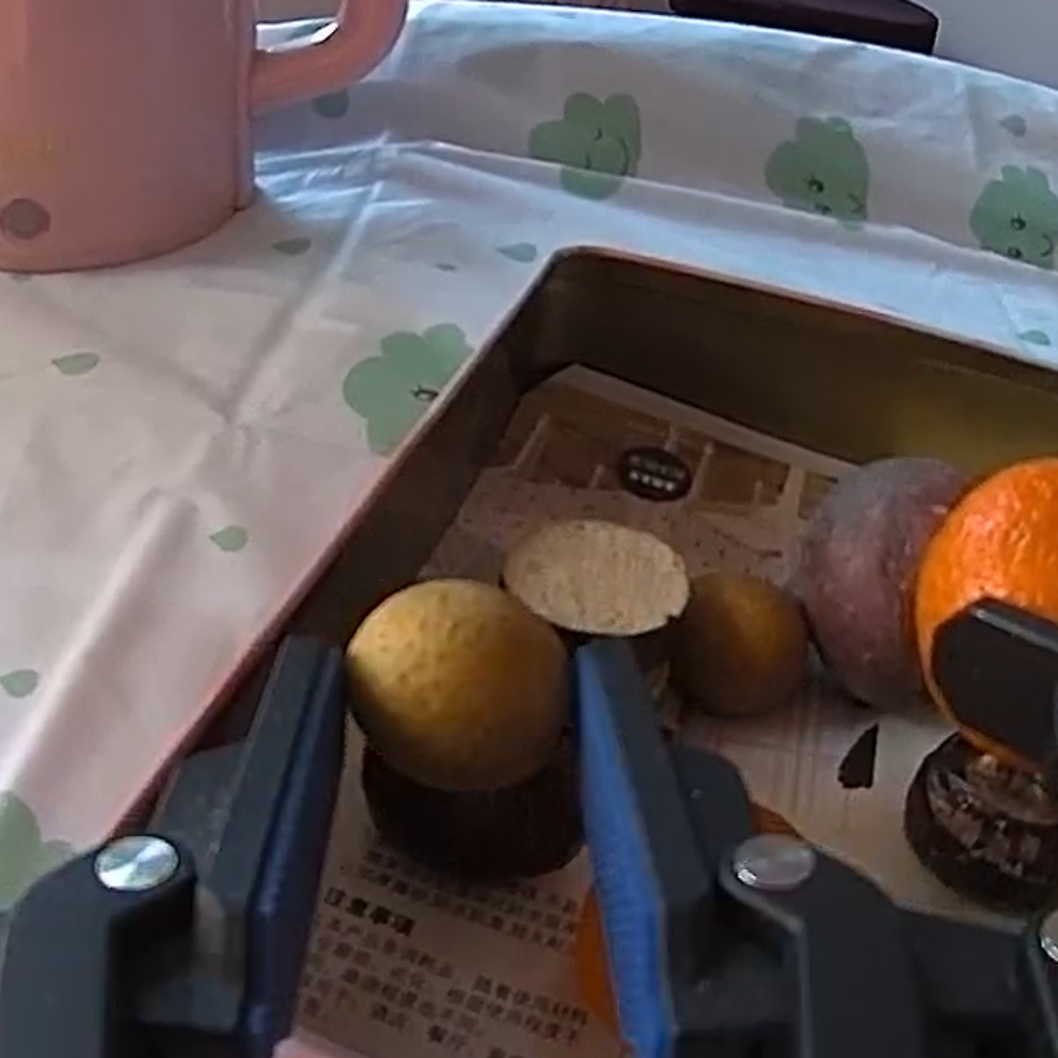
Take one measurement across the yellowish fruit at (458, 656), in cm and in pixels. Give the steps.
True size ≈ 2.5 cm
Edges: (458, 581), (458, 790)
Size in the image = 790 − 581 = 209 px
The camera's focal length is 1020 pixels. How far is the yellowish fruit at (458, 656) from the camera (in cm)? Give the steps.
Depth = focal length × true size / size in the image = 1020 × 2.5 / 209 = 12.2 cm
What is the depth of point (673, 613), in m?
0.165
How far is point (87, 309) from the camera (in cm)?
29.9
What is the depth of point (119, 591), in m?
0.201
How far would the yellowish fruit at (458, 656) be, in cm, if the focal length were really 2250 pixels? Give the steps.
Depth = focal length × true size / size in the image = 2250 × 2.5 / 209 = 26.9 cm
